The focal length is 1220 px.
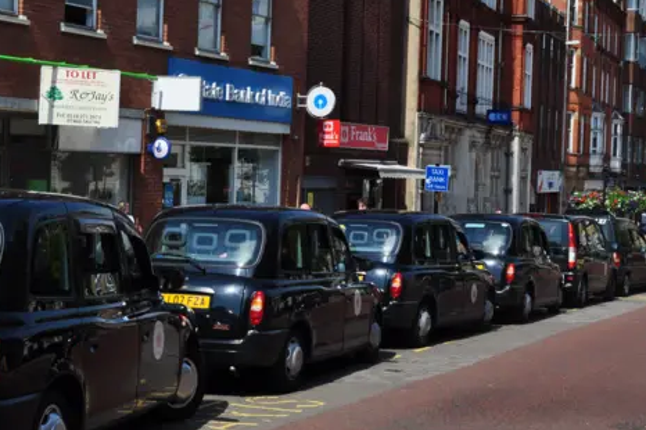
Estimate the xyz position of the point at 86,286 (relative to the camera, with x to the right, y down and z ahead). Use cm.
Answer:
(-152, 46, 778)

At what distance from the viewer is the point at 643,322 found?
2104cm

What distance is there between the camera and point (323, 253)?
491 inches

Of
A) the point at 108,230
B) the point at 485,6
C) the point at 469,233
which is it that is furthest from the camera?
the point at 485,6

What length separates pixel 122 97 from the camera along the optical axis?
21.0 m

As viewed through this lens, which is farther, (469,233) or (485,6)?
(485,6)

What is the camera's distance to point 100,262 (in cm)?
810

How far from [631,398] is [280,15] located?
16.1 metres

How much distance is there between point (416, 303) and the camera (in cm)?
1545

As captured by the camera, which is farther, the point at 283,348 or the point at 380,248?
the point at 380,248

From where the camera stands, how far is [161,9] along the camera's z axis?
2217 cm

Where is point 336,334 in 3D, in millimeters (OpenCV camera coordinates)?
(135, 1235, 12554)

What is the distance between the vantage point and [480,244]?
1994cm

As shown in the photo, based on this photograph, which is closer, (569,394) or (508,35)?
(569,394)

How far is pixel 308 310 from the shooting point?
11.8 metres

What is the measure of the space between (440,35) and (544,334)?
67.2ft

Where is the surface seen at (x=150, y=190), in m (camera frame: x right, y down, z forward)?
(-3.14, -0.44, 22.09)

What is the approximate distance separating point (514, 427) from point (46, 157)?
460 inches

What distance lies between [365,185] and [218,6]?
31.0 ft

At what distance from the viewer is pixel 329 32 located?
2987 cm

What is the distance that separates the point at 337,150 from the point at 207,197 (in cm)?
637

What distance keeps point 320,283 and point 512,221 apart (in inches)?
336

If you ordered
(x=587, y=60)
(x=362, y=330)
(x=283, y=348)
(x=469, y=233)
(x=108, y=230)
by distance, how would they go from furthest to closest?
(x=587, y=60), (x=469, y=233), (x=362, y=330), (x=283, y=348), (x=108, y=230)
